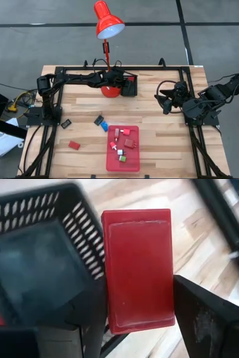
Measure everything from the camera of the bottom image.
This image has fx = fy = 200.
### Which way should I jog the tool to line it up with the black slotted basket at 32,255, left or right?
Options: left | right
left

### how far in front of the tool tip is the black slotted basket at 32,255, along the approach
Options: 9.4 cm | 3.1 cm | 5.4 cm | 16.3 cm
9.4 cm

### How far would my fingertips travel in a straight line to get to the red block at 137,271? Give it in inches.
0.7 in.

